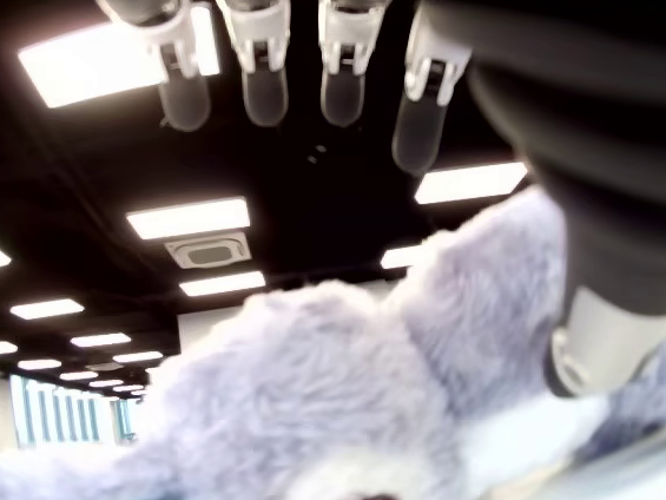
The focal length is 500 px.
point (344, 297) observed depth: 14 cm
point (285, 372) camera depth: 12 cm
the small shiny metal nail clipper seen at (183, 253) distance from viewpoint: Not found
